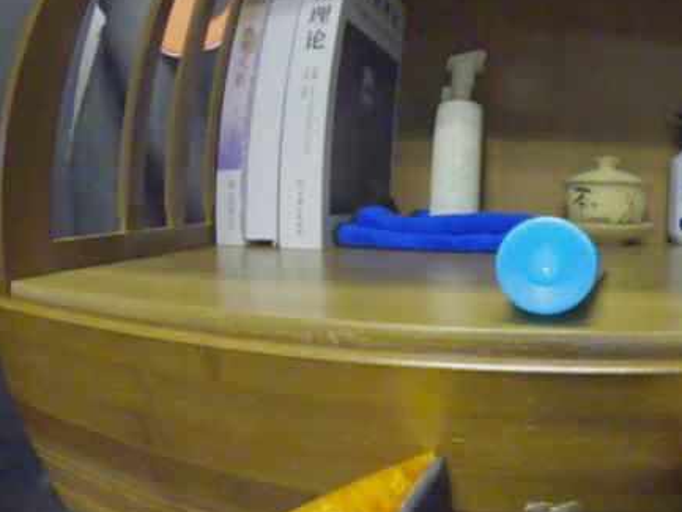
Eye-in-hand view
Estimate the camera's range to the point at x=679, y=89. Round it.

15 inches

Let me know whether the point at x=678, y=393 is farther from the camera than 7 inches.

no

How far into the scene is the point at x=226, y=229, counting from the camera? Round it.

16 inches

